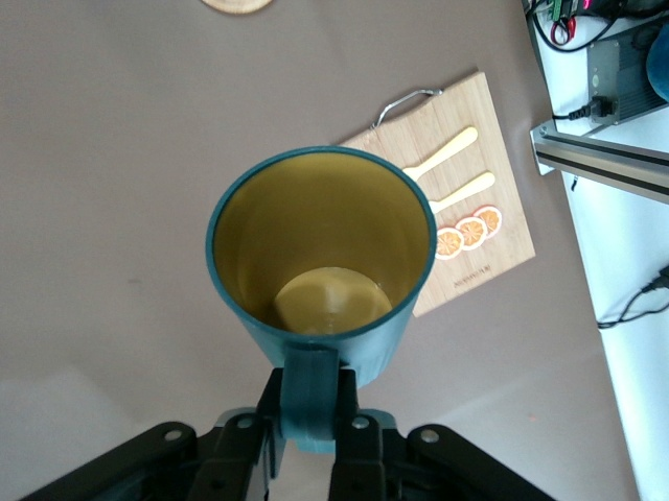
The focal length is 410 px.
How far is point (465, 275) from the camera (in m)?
0.70
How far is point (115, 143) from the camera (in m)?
0.53
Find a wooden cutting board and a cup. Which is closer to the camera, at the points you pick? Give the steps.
Wooden cutting board: at (405, 140), depth ≈ 58.3 cm
Cup: at (321, 237), depth ≈ 18.6 cm
Compare the depths: 18.6 < 58.3
Closer to the camera: cup
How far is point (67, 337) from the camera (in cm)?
63.1
